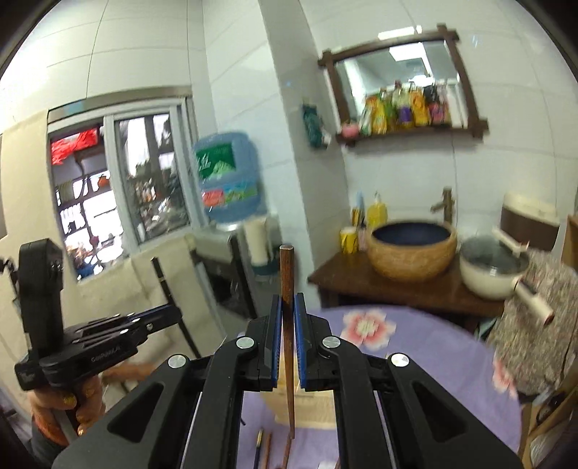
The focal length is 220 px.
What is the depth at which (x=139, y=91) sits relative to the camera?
2.315ft

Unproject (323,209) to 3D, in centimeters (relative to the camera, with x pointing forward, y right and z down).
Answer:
(100.9, 16.0, -15.4)

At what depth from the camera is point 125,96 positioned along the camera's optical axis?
66.0 centimetres

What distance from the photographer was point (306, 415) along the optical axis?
0.998 feet

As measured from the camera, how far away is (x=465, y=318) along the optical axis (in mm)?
538

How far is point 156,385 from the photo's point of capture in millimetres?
52

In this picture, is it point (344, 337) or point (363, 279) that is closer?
point (344, 337)

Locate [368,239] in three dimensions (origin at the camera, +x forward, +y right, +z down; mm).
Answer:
(809, 302, -13)

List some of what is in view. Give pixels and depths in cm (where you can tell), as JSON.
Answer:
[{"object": "brown wooden chopstick", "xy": [287, 324]}, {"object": "pale wooden holder", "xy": [318, 407], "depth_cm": 28.2}]

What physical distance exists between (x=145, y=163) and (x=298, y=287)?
1017mm

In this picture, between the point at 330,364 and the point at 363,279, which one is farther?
the point at 363,279

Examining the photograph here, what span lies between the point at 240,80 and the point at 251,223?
725 mm

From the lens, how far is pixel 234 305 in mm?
1097

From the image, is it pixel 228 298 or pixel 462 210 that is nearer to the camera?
pixel 462 210

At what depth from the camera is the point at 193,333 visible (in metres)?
1.06

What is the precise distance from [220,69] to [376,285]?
1.32m

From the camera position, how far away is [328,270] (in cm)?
95.5

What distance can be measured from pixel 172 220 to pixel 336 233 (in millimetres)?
853
